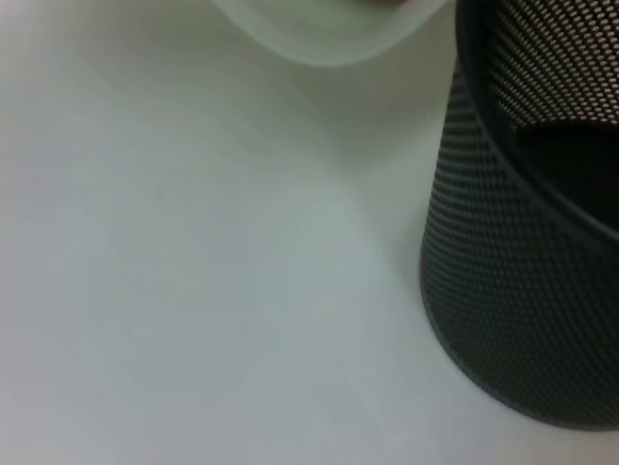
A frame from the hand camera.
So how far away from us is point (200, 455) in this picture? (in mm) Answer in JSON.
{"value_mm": 208}
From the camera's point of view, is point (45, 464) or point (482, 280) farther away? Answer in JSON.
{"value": "point (45, 464)"}
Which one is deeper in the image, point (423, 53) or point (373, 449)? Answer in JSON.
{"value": "point (423, 53)"}
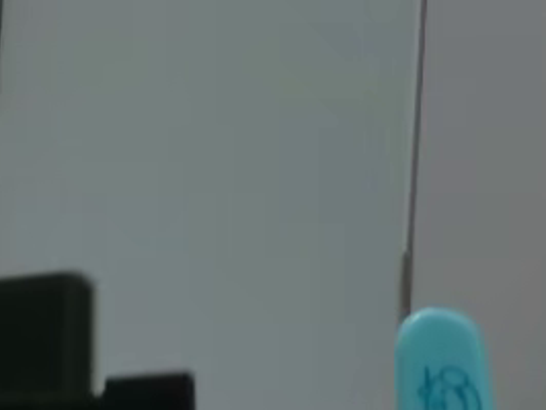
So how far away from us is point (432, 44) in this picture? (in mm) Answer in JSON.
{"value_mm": 571}
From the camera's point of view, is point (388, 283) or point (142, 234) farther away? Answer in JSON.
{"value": "point (142, 234)"}
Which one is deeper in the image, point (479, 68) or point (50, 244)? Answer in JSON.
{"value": "point (50, 244)"}
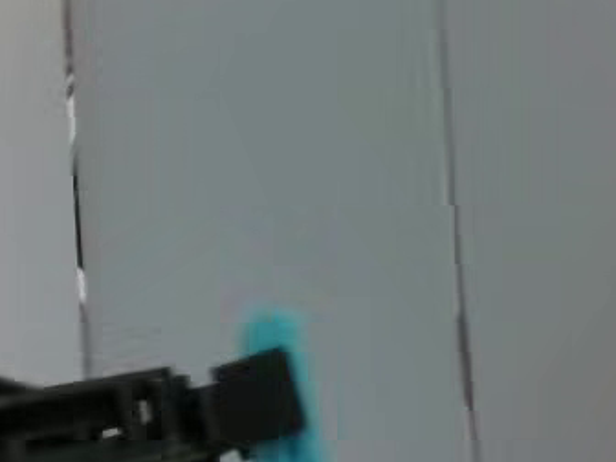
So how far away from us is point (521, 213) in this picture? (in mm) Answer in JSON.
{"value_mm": 539}
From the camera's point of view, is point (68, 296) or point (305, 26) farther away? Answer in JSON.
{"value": "point (68, 296)"}
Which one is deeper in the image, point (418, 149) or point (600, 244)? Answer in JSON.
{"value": "point (418, 149)"}
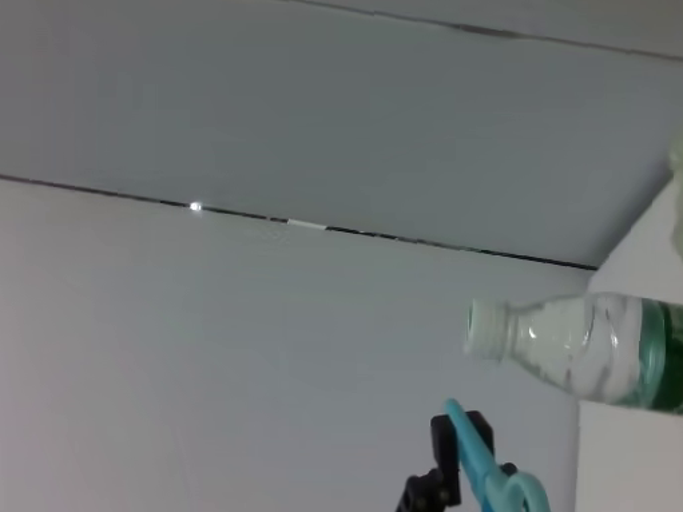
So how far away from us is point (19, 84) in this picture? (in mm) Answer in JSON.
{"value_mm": 759}
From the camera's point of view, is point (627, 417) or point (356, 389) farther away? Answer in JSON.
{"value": "point (356, 389)"}
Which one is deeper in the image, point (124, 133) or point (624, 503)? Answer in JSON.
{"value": "point (124, 133)"}
